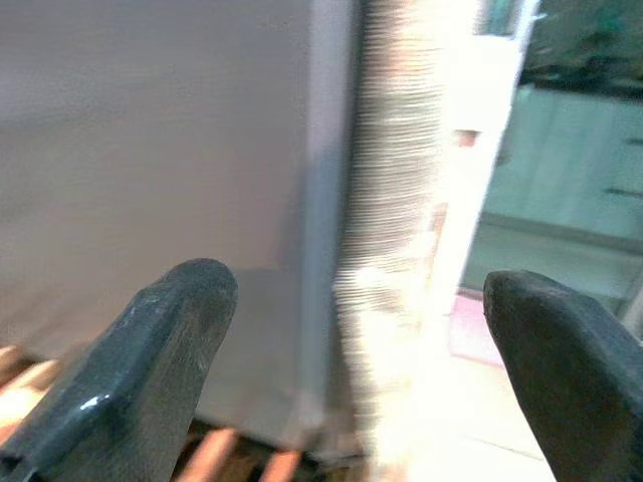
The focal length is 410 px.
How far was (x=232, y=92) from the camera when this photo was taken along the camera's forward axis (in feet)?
0.44

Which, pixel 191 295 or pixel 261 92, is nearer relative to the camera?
pixel 191 295

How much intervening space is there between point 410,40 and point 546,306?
0.10 metres

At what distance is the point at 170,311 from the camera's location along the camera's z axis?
0.07 metres

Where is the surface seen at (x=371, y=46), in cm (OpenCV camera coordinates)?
(1.5, -6.4, 13.1)

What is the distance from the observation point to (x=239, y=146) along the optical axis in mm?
142

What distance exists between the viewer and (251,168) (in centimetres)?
14.4

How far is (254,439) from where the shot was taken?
22.9 cm

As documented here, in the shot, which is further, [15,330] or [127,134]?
[15,330]

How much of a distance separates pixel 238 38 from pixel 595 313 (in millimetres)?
119

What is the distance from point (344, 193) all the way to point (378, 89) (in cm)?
3.8

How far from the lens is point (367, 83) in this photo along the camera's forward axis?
0.14 m

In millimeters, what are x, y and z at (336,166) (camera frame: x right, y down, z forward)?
(4, -27, 142)

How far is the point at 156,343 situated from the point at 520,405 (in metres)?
0.07

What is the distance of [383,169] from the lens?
153 millimetres

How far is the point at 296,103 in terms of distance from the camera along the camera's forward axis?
12.9cm

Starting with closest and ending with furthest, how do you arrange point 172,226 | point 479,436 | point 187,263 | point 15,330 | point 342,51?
point 187,263 < point 342,51 < point 172,226 < point 15,330 < point 479,436

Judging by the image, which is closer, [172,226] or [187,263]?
[187,263]

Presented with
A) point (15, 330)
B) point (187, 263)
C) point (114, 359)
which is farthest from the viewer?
point (15, 330)

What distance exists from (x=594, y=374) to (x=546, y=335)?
12mm

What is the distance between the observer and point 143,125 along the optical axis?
0.492ft

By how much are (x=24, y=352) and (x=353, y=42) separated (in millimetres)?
279

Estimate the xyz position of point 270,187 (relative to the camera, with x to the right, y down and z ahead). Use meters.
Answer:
(-0.019, -0.020, 0.145)
